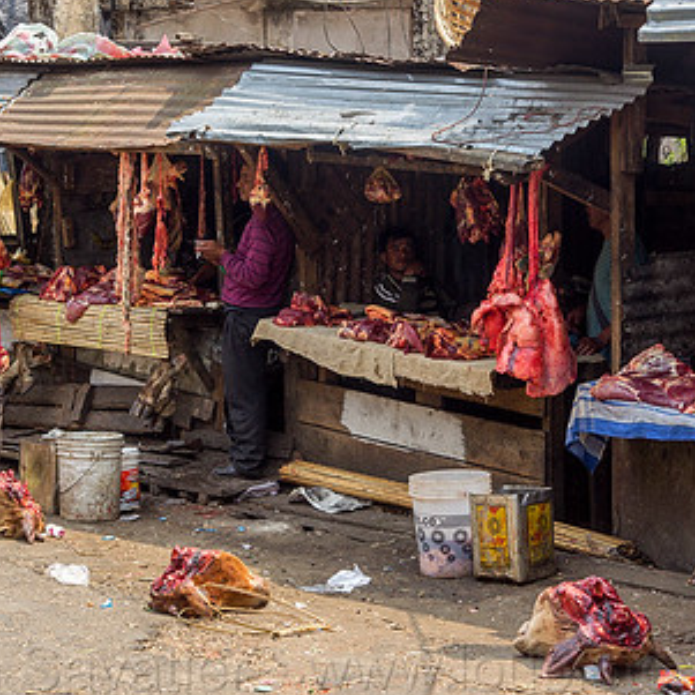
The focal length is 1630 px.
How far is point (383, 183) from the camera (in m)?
11.273
